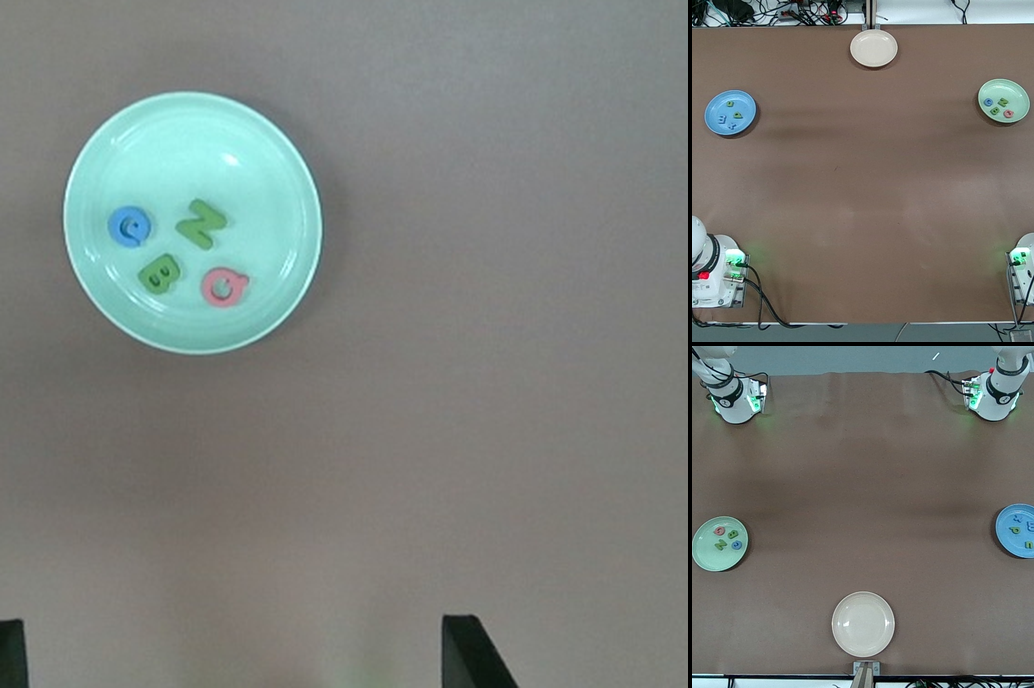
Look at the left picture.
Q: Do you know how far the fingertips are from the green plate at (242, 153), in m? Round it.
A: About 0.44 metres.
